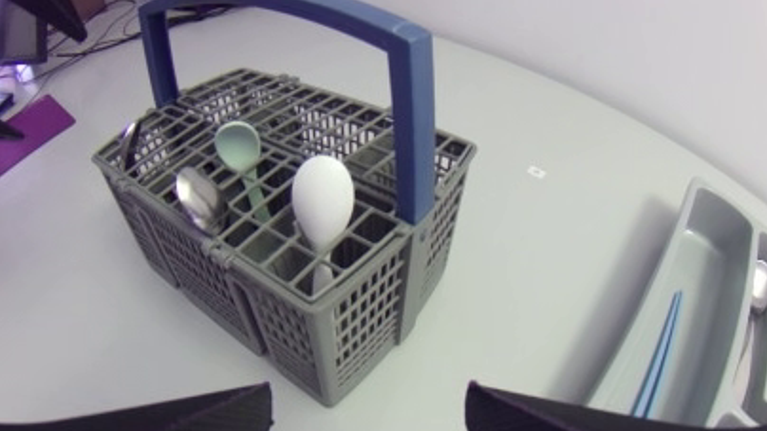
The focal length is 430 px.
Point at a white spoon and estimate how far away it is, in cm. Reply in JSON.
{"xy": [321, 202], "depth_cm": 18.0}
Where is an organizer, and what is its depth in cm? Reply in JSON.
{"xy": [710, 219], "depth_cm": 34.7}
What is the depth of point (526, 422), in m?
0.079
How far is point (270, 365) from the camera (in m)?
0.285
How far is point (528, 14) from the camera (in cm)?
54.5
